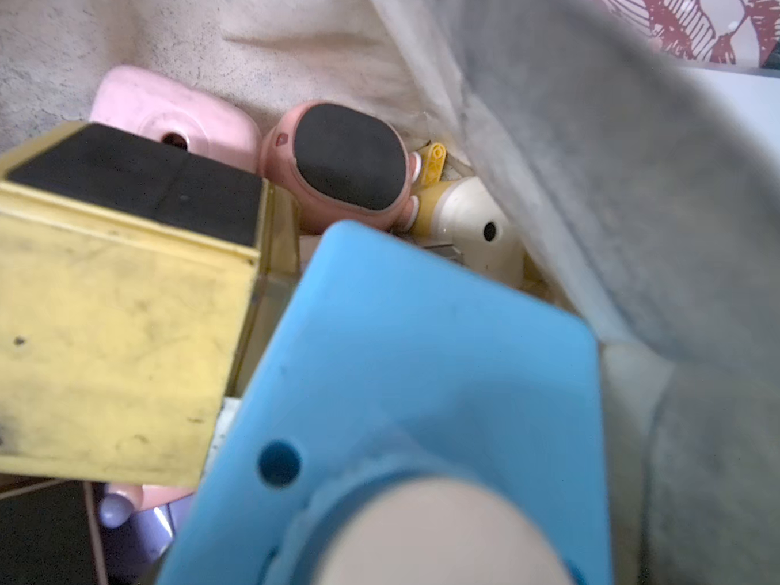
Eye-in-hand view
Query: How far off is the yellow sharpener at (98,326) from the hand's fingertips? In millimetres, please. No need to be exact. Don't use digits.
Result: seventy-two millimetres
